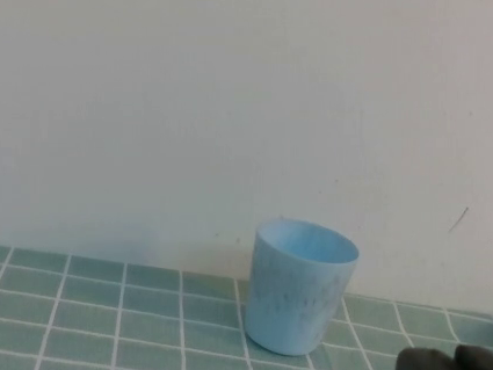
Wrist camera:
Determine the physical width of the cup at pixel 303,285.
A: 0.024 m
B: 0.067 m
C: 0.040 m
B
Need to know how long the cup at pixel 303,285 is before moving on.
A: 0.054 m
B: 0.026 m
C: 0.109 m
C
What's the range from the camera to the cup at pixel 303,285?
A: 0.280 m
B: 0.500 m
B
